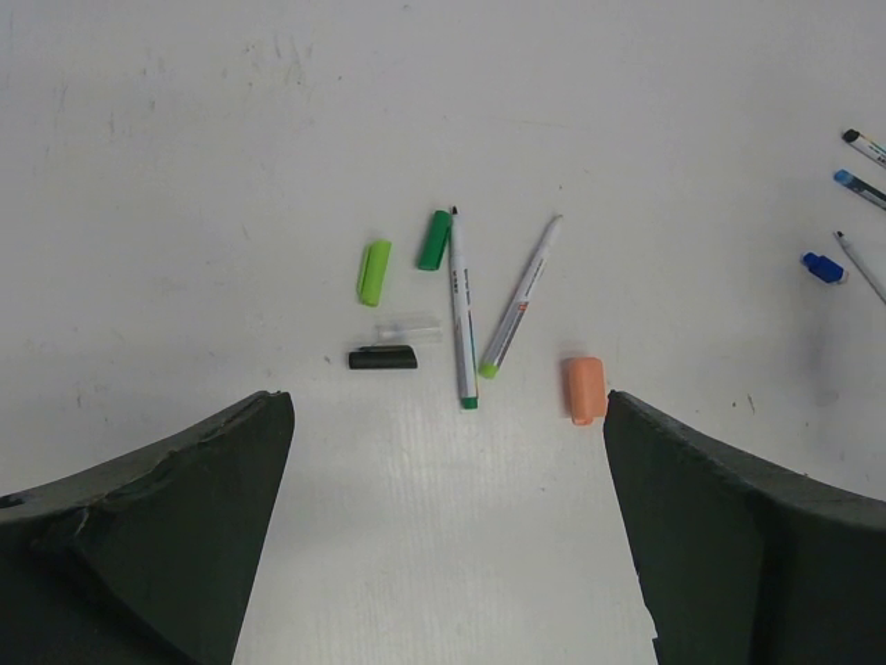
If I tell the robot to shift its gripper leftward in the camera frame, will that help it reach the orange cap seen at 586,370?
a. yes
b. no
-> b.
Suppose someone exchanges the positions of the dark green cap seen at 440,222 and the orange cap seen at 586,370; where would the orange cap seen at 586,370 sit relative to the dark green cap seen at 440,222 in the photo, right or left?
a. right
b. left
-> b.
